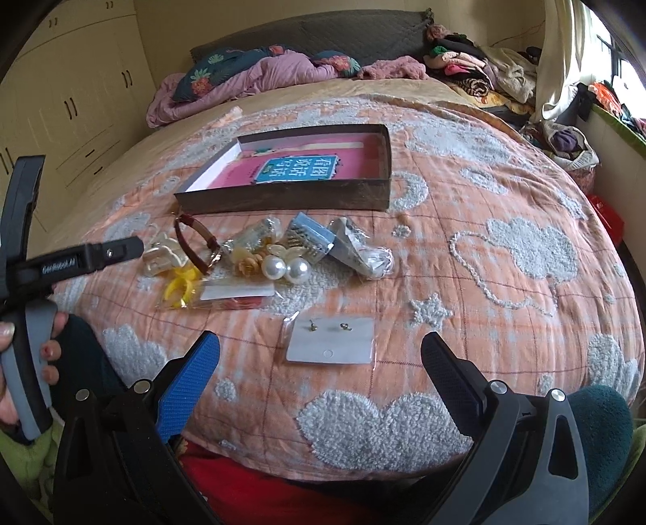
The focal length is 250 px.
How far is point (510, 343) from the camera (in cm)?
15.5
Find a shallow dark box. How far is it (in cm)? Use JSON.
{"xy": [344, 194], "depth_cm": 26.9}
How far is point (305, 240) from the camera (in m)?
0.223
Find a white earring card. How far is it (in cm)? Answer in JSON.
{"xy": [344, 339], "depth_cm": 18.1}
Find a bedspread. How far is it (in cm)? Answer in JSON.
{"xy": [508, 263], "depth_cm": 20.1}
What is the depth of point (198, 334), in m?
0.210
